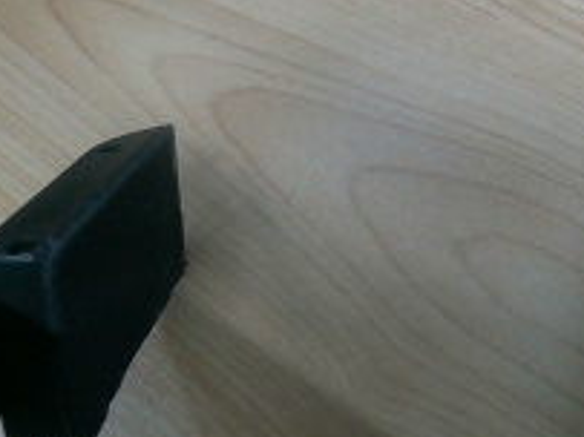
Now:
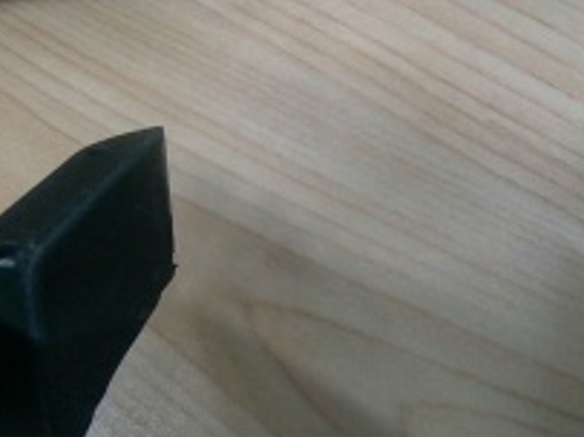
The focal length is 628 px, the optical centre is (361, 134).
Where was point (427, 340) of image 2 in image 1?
[192, 15]
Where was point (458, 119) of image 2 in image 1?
out of view
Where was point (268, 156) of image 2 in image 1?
out of view
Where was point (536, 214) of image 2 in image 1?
out of view
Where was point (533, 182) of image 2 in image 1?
out of view
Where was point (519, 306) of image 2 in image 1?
out of view
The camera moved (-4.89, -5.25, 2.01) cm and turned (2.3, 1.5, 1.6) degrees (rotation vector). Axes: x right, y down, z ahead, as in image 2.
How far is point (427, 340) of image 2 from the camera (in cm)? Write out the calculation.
Same point in image 1: (192, 15)
Lens distortion: small
Corrected for the turn = (192, 15) rotated by (-2.3, -1.5, -1.6) degrees = (173, 45)
Disparity in y = 45 - 340 = -295 px
Pixels from centre = 45 - 134 = -89 px
Depth = (focal length * move down - pixels from centre * move ahead) / disparity = (628 * (-5.25) - (-89) * 2.01) / (-295) = (-3297 - (-178.89)) / (-295) = -3118.11 / (-295) = 10.6 cm
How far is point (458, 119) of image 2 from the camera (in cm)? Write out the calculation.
Same point in image 1: out of view, so can't triangulate
Depth ~ 12.7 cm
